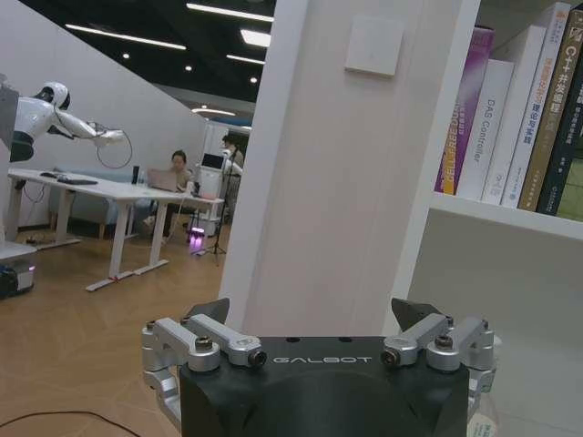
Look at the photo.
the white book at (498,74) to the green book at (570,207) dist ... 215 millimeters
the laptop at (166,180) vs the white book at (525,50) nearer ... the white book
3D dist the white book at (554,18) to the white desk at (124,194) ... 2927 millimeters
